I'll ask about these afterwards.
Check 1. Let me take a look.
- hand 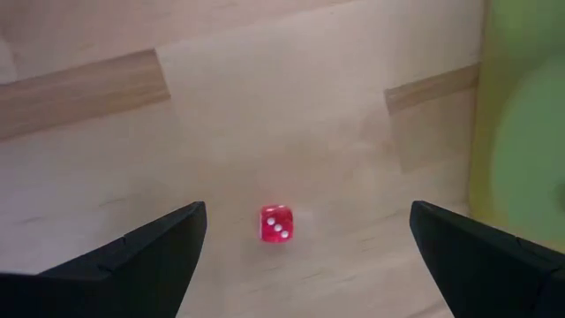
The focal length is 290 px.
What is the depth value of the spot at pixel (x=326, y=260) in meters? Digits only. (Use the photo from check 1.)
0.138
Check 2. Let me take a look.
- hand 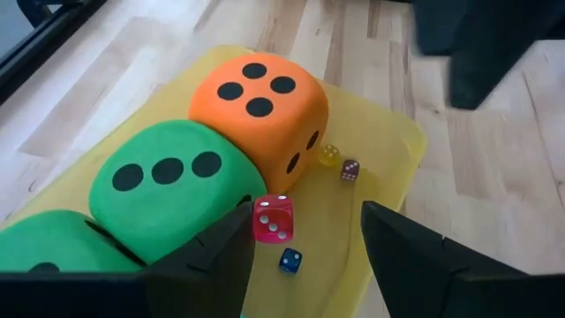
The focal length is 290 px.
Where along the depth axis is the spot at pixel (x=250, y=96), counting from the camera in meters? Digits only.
0.187
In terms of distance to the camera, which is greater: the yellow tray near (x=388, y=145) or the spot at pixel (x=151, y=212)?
yellow tray near (x=388, y=145)
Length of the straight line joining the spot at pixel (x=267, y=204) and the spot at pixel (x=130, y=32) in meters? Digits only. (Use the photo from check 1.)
0.092
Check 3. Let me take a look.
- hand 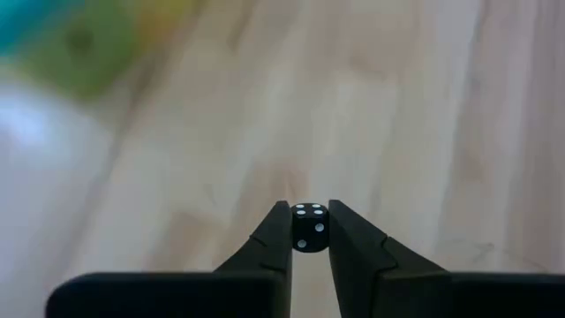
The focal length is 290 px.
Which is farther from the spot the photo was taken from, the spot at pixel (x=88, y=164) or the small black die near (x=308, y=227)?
spot at pixel (x=88, y=164)
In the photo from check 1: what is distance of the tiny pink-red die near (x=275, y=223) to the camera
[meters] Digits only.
0.124
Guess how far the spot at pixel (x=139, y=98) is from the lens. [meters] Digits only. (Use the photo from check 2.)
0.295
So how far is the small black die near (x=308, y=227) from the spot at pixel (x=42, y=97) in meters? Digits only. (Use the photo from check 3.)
0.244
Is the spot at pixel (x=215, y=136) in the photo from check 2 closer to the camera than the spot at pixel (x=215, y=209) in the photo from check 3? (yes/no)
yes
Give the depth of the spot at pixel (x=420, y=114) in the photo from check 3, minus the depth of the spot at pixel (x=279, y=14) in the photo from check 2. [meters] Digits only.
-0.165
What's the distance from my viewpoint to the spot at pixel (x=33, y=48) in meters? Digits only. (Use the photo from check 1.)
0.110
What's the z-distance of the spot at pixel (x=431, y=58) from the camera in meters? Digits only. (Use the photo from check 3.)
0.226
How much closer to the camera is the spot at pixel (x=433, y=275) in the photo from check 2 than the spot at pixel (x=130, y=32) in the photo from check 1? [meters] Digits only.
0.051
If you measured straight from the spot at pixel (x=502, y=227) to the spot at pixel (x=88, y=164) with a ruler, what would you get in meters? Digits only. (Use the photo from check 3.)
0.296
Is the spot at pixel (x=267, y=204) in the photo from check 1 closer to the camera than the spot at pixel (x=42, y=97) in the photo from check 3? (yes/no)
yes
